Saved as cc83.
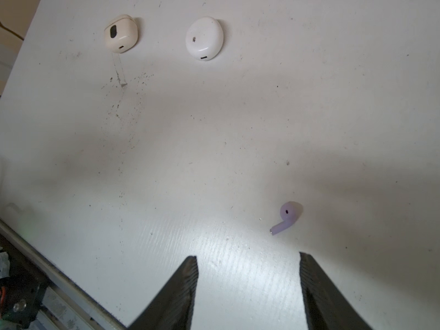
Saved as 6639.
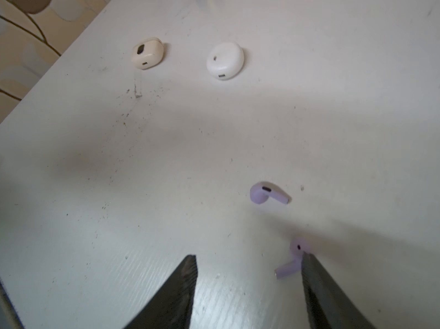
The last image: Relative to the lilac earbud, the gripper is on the left.
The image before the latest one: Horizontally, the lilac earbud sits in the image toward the right.
